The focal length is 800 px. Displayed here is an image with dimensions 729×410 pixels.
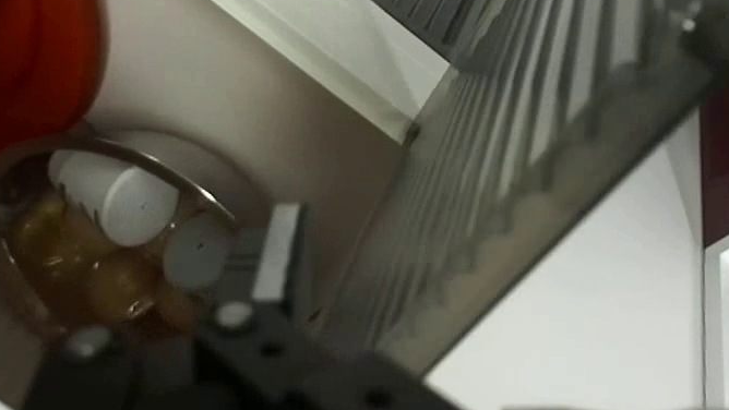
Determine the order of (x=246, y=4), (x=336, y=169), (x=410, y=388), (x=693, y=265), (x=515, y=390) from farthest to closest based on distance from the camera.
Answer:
(x=693, y=265) → (x=515, y=390) → (x=336, y=169) → (x=246, y=4) → (x=410, y=388)

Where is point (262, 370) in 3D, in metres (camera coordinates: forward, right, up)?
(0.106, -0.013, -0.021)

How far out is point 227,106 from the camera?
0.430 metres

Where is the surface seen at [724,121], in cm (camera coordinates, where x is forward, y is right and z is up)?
(132.7, 60.2, 14.0)

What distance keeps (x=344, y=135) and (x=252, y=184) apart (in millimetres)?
65

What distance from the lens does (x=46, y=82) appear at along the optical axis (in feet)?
1.408

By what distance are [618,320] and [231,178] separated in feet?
1.939

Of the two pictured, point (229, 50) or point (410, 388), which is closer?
point (410, 388)

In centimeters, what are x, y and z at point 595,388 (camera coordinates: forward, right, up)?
(80.6, 22.9, -18.2)

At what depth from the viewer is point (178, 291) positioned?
430 millimetres

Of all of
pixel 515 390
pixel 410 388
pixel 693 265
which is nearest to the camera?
pixel 410 388

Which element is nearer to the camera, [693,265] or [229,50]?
[229,50]

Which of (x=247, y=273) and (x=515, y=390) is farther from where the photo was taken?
(x=515, y=390)

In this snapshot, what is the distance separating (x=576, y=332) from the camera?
846mm

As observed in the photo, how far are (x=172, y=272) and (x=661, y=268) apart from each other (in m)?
0.746

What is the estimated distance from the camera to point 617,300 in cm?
91.2

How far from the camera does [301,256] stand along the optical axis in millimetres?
139

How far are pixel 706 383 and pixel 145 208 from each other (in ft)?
2.255

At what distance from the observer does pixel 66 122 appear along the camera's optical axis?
1.469 feet

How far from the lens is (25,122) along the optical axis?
1.482 ft

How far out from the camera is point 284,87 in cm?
41.3

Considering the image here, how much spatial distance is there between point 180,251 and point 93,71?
109 mm
